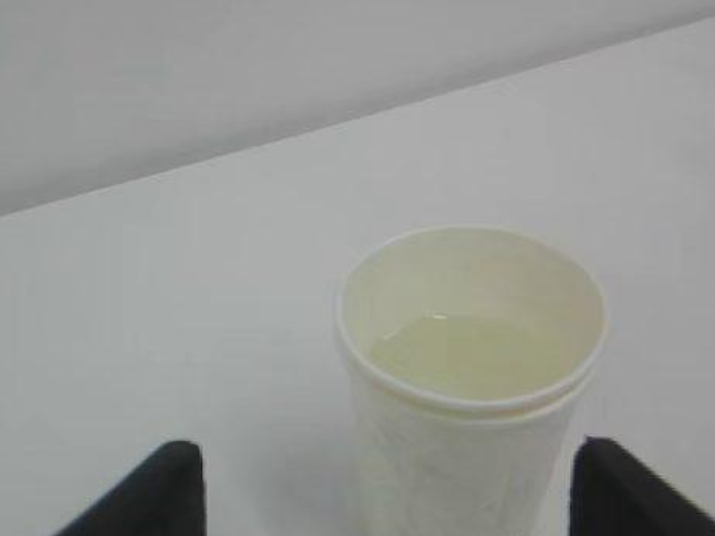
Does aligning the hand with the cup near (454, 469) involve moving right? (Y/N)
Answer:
Y.
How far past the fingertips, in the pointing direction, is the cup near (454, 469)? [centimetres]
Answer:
6.0
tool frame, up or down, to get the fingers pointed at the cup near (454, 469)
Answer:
down
